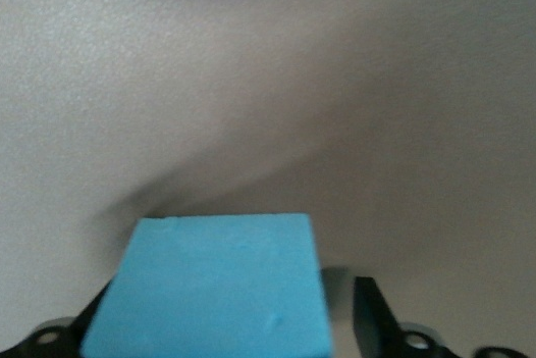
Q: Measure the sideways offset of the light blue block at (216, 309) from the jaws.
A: 4 mm left
